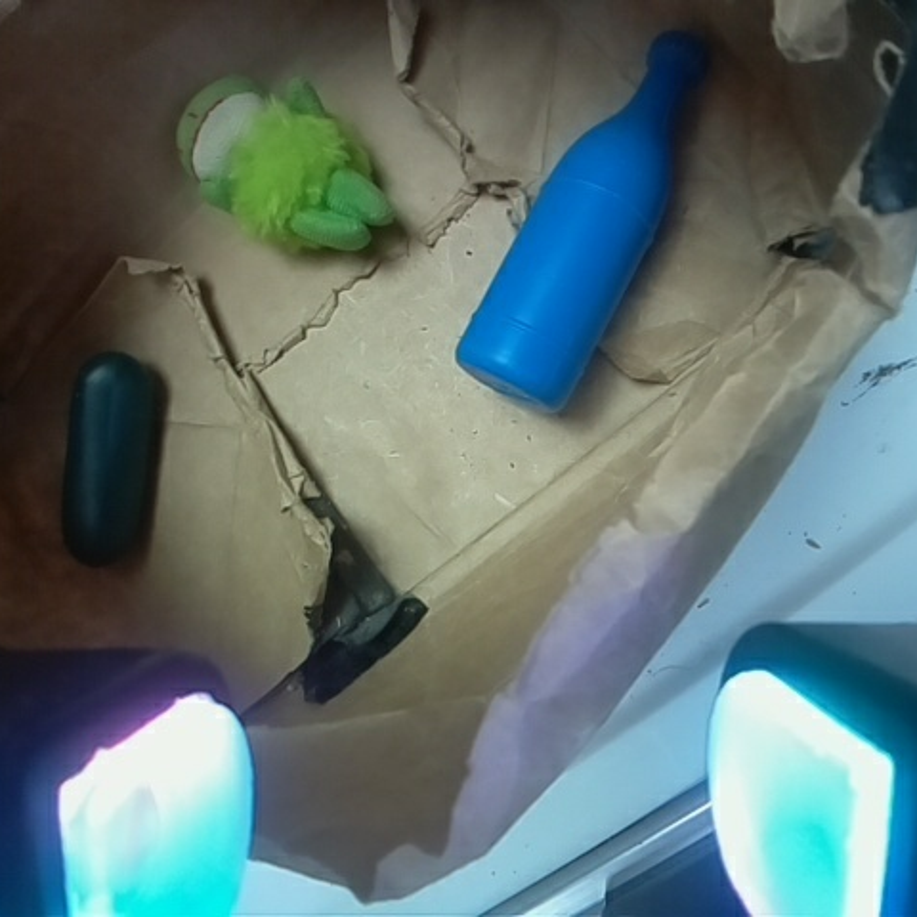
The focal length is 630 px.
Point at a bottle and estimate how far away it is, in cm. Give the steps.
Pixel: (581, 241)
Edges: (543, 184), (652, 243)
Apparent size = √((652 - 543)² + (243 - 184)²) = 124 px
Real size ≈ 3.2 cm
Distance from the camera = focal length × real size / apparent size = 630 × 3.2 / 124 = 16.3 cm
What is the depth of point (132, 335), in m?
0.22
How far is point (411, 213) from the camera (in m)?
0.20
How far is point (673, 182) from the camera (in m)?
0.18
